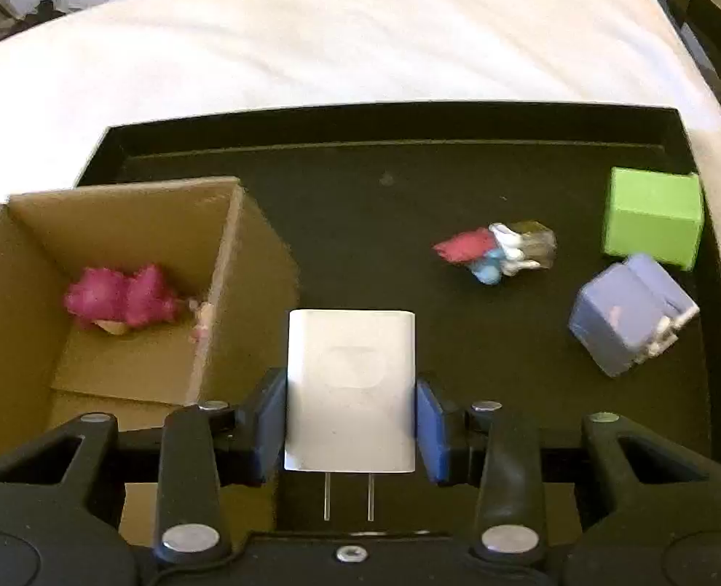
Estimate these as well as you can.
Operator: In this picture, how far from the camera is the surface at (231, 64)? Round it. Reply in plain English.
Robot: The estimated depth of the surface at (231, 64) from the camera is 41 cm.
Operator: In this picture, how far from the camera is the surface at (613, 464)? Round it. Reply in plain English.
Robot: The estimated depth of the surface at (613, 464) from the camera is 7 cm.
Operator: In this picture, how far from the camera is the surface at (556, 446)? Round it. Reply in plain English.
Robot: The estimated depth of the surface at (556, 446) from the camera is 9 cm.
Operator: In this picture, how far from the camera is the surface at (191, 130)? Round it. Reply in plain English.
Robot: The estimated depth of the surface at (191, 130) from the camera is 35 cm.
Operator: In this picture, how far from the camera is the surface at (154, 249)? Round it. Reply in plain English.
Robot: The estimated depth of the surface at (154, 249) from the camera is 26 cm.
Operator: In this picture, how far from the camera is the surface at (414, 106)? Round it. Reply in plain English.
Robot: The estimated depth of the surface at (414, 106) from the camera is 31 cm.
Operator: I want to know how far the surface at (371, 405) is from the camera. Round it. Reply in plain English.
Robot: From where the picture was taken, the surface at (371, 405) is about 13 cm away.
